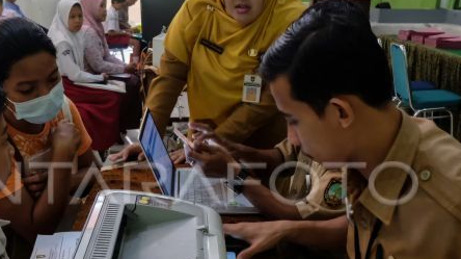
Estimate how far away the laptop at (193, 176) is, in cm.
140.6
